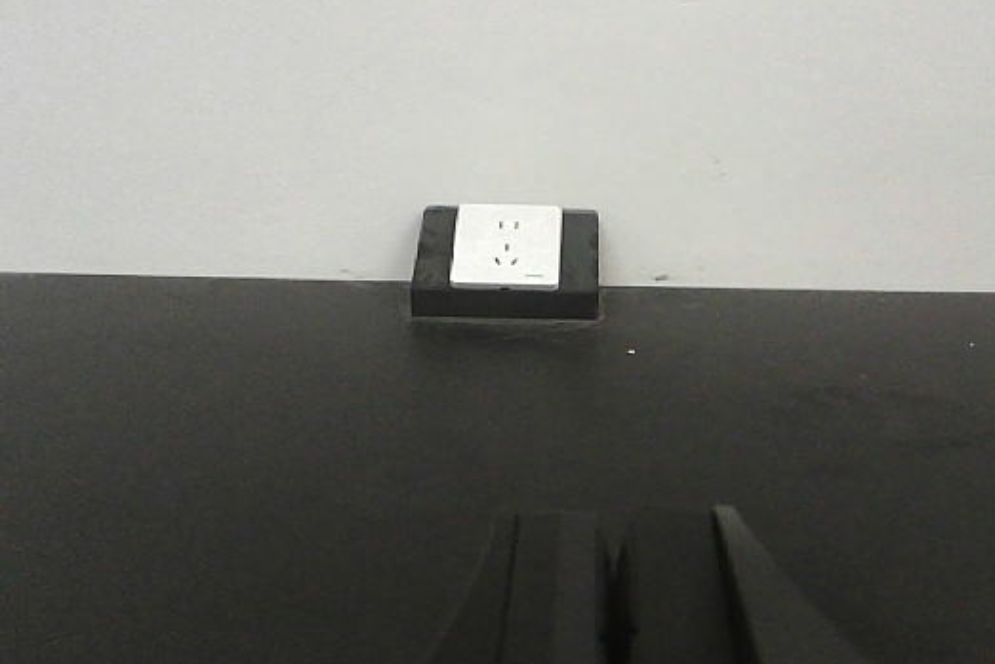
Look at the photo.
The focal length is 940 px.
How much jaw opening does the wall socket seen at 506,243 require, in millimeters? Around 85 mm.
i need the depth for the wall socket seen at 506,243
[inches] Around 29.9 in.
